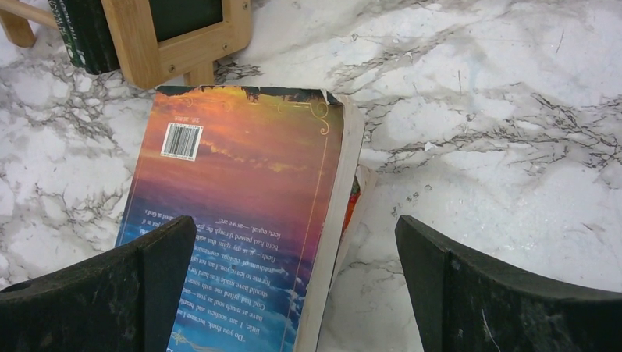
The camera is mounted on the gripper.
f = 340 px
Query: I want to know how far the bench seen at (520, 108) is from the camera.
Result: 285mm
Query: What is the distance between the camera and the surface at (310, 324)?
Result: 180mm
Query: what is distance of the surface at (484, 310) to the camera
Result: 77mm
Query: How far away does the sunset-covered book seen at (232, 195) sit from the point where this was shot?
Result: 197mm
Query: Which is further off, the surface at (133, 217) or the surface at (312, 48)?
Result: the surface at (312, 48)
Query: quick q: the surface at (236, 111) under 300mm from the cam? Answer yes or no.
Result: yes
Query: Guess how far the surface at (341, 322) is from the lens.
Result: 298mm
